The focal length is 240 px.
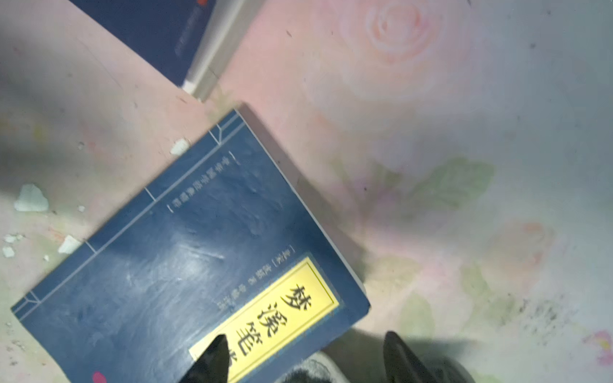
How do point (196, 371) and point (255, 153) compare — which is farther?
point (255, 153)

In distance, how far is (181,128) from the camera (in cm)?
14.6

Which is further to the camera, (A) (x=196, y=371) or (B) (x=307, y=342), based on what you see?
(B) (x=307, y=342)

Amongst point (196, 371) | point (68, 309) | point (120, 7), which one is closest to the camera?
point (196, 371)

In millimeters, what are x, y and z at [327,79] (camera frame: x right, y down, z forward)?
(12, -61, 146)

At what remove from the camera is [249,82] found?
0.144 metres

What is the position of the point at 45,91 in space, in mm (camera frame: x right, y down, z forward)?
(-157, -56, 140)

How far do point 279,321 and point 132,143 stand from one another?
13.3 cm

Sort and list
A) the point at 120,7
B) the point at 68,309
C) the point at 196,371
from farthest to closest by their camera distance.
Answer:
the point at 68,309
the point at 120,7
the point at 196,371

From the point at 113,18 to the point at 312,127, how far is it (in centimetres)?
11.7

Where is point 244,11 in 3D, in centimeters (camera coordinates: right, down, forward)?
(-3.3, -9.0, 13.2)

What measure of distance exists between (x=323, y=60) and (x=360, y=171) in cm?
6.4

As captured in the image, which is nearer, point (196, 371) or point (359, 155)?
point (196, 371)

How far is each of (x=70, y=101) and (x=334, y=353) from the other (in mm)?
225

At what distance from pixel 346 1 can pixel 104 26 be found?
13.0cm

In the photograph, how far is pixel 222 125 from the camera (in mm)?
135

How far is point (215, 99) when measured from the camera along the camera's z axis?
14.5cm

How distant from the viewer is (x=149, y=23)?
12.5 centimetres

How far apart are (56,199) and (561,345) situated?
1.141 ft

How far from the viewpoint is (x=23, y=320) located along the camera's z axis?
0.147 metres

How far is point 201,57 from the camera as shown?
0.125 metres

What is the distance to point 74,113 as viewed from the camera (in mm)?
142

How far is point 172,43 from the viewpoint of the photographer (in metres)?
0.124
